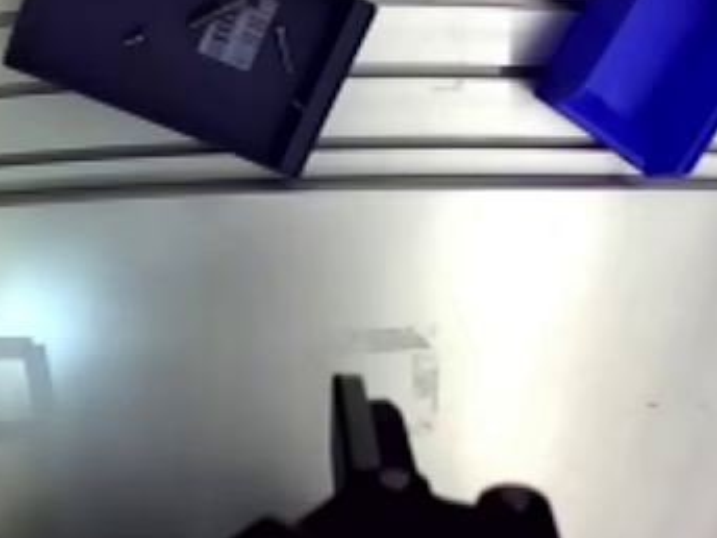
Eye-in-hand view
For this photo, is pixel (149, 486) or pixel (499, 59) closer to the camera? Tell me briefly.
Pixel (499, 59) is closest.
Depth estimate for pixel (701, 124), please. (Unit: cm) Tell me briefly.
Depth: 49.9 cm.
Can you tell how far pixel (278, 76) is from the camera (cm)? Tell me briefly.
I'd say 51.4 cm.
